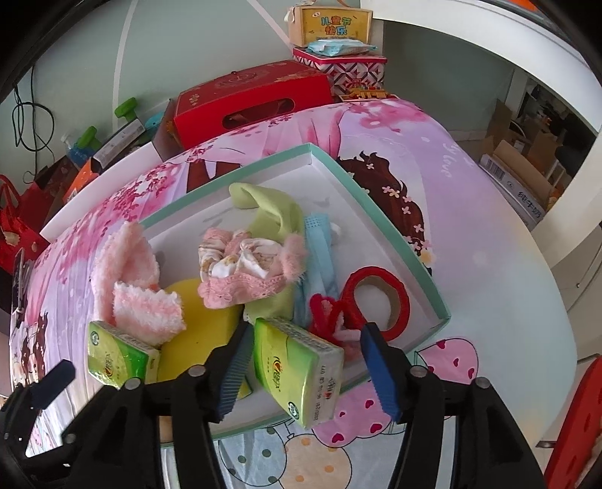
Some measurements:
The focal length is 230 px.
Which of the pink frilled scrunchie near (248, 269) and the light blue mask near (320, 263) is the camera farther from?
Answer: The light blue mask.
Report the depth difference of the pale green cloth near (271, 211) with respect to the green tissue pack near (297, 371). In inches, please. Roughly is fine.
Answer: 2 inches.
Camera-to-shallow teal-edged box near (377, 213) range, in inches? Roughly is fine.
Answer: 7 inches.
